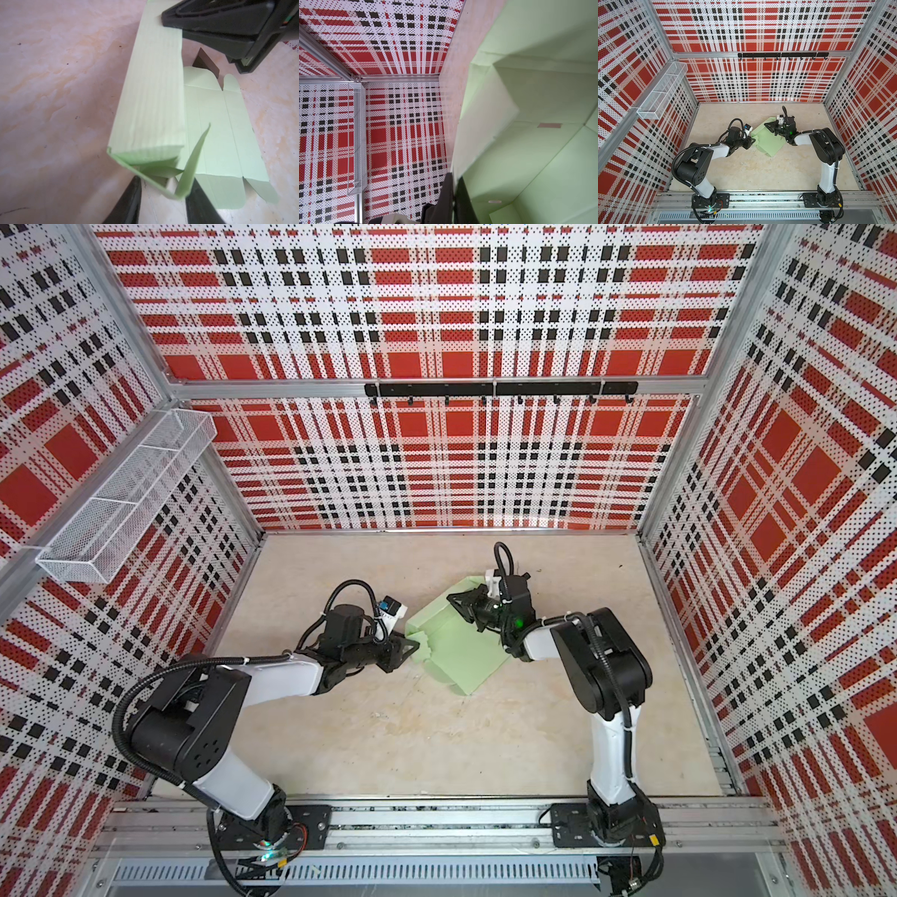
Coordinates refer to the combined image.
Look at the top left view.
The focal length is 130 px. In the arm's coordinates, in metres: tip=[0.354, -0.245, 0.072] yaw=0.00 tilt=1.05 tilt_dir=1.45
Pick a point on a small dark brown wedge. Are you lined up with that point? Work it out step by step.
Small dark brown wedge: at (207, 62)
Spot straight below the gripper: (150, 188)
Error right in the image ≈ 0.101 m
Error up in the image ≈ 0.204 m
Image right, in the arm's axes = (cos(yaw), sin(yaw)) = (cos(0.00), sin(0.00)) = (1.000, 0.000)
Image up, in the arm's axes = (-sin(yaw), cos(yaw)) = (0.000, 1.000)
Move = error right * image right + error up * image up = 0.101 * (1.000, 0.000) + 0.204 * (0.000, 1.000) = (0.101, 0.204) m
Target = tip + move = (0.354, -0.245) + (0.101, 0.204) = (0.455, -0.041) m
Length of the move = sqrt(0.101^2 + 0.204^2) = 0.228 m
Lined up (within 0.02 m)? 0.228 >= 0.02, so no
